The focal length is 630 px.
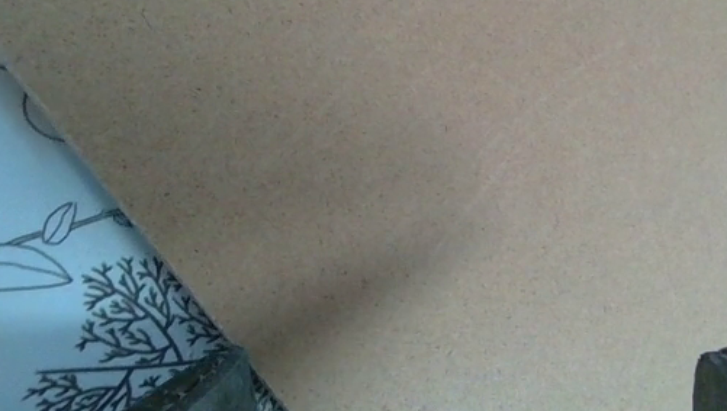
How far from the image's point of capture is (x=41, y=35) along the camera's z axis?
0.091m

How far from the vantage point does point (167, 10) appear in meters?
0.099

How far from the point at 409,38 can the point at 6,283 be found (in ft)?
0.252

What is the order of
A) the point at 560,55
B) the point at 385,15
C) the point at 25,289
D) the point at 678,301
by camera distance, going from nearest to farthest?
the point at 25,289, the point at 385,15, the point at 560,55, the point at 678,301

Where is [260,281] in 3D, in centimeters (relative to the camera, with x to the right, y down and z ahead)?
(-1.6, 1.2, 10.6)

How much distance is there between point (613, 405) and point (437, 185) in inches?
3.03

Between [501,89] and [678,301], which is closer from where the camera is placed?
[501,89]

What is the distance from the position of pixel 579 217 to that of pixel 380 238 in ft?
0.188

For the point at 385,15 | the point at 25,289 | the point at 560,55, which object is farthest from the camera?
the point at 560,55

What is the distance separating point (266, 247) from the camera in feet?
0.349

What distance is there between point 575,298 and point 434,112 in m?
0.059

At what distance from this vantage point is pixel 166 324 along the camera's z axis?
100 mm

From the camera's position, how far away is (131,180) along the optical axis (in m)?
0.096

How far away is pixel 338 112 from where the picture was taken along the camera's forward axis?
11.4cm

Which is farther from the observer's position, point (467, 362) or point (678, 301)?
point (678, 301)

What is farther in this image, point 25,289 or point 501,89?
point 501,89

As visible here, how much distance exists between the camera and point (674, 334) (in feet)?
0.552

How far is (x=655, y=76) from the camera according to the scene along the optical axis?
16.5 cm

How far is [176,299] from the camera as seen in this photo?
101 millimetres

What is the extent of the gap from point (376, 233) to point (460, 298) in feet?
0.080

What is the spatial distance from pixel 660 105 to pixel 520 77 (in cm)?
5.7

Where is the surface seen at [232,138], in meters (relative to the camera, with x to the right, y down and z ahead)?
(-0.020, -0.011, 0.104)

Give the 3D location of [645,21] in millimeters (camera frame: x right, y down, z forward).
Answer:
(78, -51, 162)
